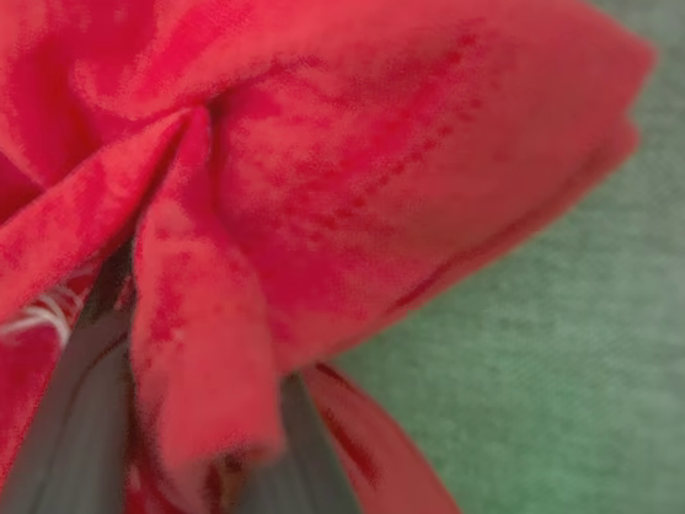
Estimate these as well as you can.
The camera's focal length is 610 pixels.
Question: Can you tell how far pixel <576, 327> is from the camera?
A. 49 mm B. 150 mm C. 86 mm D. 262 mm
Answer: C.

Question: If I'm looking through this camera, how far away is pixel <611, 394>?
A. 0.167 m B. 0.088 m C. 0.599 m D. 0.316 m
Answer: B.

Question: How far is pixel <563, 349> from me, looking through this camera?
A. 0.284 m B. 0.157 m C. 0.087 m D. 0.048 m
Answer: C.

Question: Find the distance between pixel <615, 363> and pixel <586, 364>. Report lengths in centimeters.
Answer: 0.3 cm

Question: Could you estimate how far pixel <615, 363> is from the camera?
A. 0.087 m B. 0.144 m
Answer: A.

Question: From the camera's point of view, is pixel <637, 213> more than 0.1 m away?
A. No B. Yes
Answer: A.

